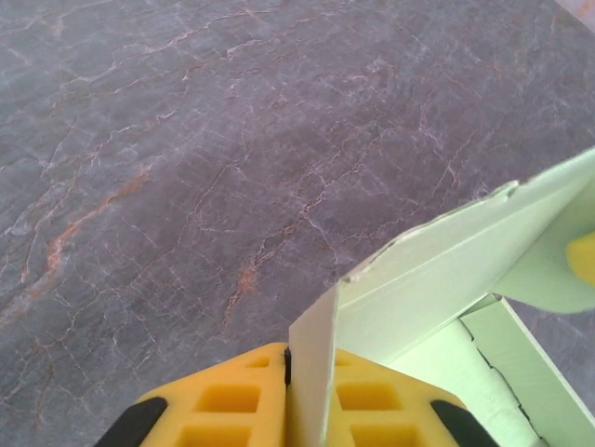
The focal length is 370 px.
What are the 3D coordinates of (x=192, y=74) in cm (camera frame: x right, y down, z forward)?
(-8.2, -12.3, 30.0)

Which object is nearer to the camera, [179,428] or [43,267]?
[179,428]

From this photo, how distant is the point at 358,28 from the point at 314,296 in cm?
29.2

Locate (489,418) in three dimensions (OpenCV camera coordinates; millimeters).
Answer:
(115, 114, 212)

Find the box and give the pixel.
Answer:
(445, 270)

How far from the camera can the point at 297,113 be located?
304 mm

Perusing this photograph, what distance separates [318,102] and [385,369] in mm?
274

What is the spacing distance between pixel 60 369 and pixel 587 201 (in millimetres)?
260

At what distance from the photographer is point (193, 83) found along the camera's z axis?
0.971ft

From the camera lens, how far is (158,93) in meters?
0.284

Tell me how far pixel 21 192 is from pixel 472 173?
336 millimetres

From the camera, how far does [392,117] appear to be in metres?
0.324

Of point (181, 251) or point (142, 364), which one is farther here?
point (181, 251)

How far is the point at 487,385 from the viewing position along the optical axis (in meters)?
0.220

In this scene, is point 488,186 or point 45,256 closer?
point 45,256

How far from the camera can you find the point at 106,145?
0.832 ft

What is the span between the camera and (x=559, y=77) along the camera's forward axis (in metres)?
0.409

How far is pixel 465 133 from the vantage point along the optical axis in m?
0.334
